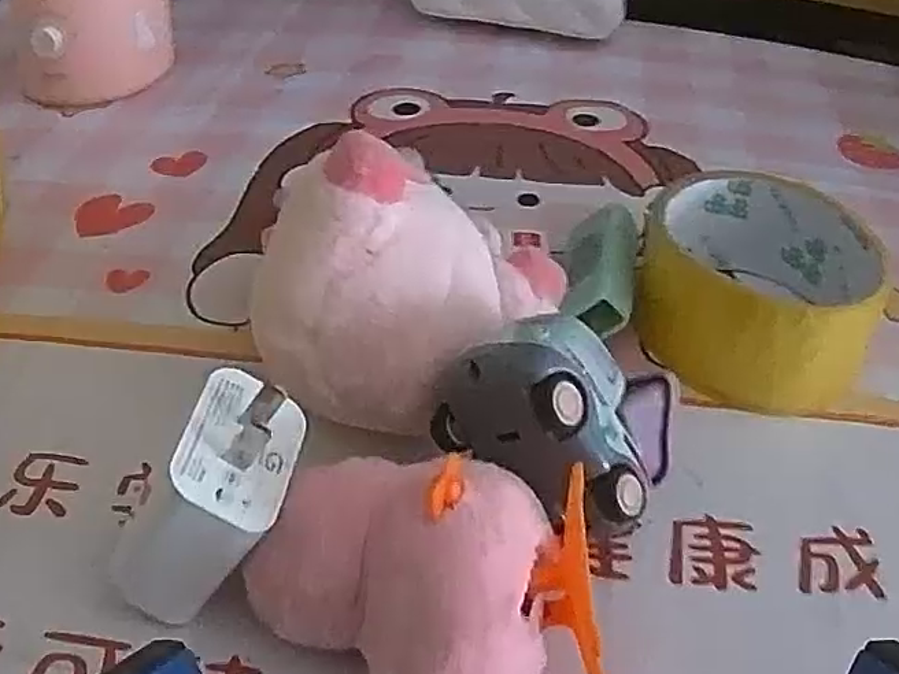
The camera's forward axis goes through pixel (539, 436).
[request] Suppose the camera sits at the origin with axes x right, y down, z forward. Where, in cm, is the pink plush pig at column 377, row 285?
[reply] -3.6, -3.1, 25.9
[request] Give the plush toy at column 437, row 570's coordinates in the camera frame, in cm, with axes x right, y down, z forward.
[reply] -1.7, 3.4, 21.3
[request] Give the 3D coordinates of the yellow tape roll relative to the camera origin, in cm, with the axis convention x right, y down, z forward.
[reply] 6.5, -2.8, 31.5
[request] I need the 3D location of the toy car in the camera's coordinate frame (x right, y down, z forward). What is it in cm?
[reply] 0.3, -0.1, 24.5
